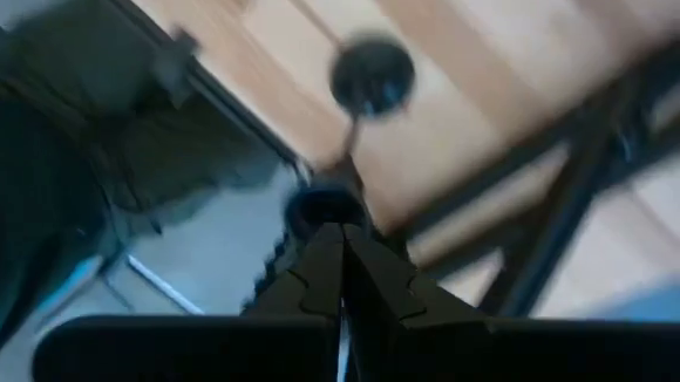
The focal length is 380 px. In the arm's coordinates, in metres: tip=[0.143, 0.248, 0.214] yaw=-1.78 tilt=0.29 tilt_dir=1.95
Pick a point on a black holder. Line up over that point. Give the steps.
Black holder: at (366, 80)
Going straight down, the gripper lands at: (389, 62)
Gap right in the image ≈ -0.016 m
Gap up in the image ≈ -0.015 m
Image right, in the arm's axes = (cos(yaw), sin(yaw)) = (cos(-1.78), sin(-1.78)) = (-0.208, -0.978)
Image up, in the arm's axes = (-sin(yaw), cos(yaw)) = (0.978, -0.208)
Move = gap right × image right + gap up × image up = -0.016 × (-0.208, -0.978) + (-0.015) × (0.978, -0.208) = (-0.011, 0.019) m
Goal = tip + move = (0.143, 0.248) + (-0.011, 0.019) = (0.132, 0.267) m
Length of the move = √((-0.011)² + 0.019²) = 0.022 m
Lined up before moving (within 0.02 m)? 0.022 ≥ 0.02, so no
